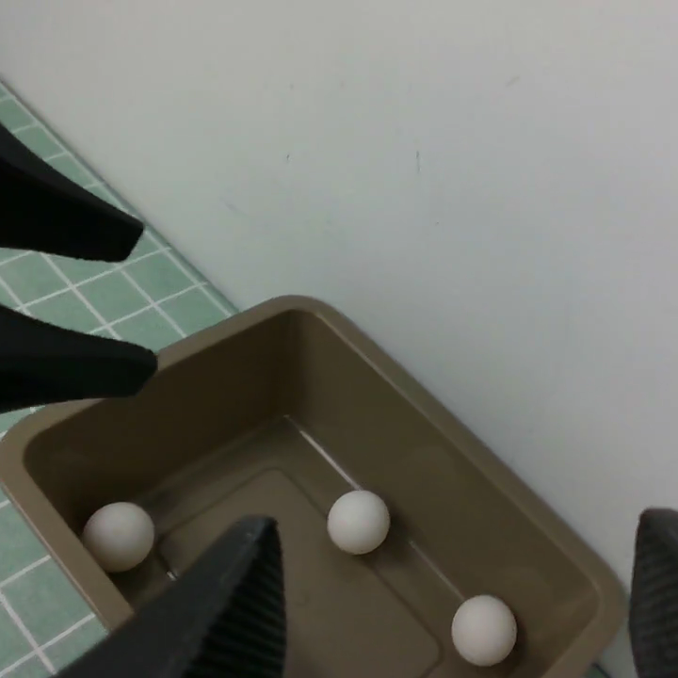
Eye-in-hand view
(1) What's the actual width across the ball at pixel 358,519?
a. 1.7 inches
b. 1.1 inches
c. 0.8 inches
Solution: a
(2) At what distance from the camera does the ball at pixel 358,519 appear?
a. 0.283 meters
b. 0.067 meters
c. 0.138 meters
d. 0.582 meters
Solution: d
